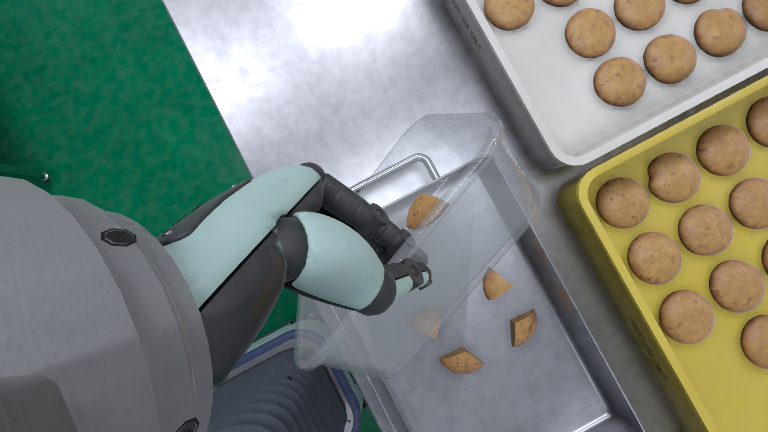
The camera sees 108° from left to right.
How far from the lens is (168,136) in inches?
45.46

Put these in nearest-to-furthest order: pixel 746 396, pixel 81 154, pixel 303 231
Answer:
pixel 303 231
pixel 746 396
pixel 81 154

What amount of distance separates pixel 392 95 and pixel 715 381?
543mm

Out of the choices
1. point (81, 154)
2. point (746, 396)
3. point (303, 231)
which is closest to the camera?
point (303, 231)

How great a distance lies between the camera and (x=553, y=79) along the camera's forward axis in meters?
0.365

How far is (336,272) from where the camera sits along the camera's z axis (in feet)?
0.266

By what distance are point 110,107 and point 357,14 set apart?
136.6 cm

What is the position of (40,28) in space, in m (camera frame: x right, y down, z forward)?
(-1.448, -0.790, 1.176)

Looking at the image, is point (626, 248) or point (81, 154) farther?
point (81, 154)

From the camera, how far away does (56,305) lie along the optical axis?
0.096ft

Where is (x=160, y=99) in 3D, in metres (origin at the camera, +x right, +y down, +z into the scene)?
(-0.931, -0.485, 1.162)

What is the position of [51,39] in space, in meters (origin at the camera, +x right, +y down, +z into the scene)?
(-1.399, -0.743, 1.174)

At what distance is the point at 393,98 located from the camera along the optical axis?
1.206ft

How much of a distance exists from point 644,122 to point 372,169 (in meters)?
0.314

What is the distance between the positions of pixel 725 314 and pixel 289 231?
545 mm

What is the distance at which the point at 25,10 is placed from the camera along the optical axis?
1180 mm

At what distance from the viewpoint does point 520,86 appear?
0.312m

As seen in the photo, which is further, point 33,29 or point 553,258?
point 33,29

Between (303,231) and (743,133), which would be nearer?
(303,231)

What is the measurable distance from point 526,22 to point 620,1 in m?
0.124

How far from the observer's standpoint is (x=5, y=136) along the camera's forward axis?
3.783 ft

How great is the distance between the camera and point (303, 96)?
36.7cm

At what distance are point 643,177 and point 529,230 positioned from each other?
0.614 feet
